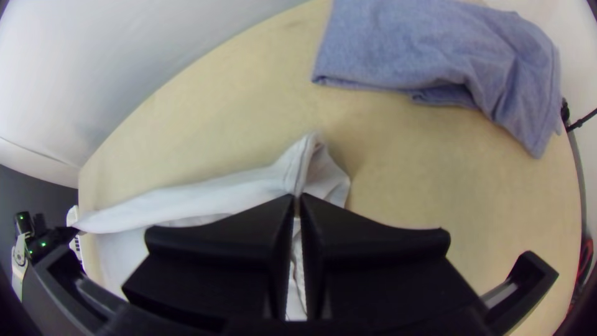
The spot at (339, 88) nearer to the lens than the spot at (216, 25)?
yes

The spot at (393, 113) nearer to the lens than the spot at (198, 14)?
yes

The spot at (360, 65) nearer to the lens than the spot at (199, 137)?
yes

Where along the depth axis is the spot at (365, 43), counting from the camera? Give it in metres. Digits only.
0.185

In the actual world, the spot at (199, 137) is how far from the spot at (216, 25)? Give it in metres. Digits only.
0.275

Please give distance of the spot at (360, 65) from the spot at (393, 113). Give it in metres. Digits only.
0.056

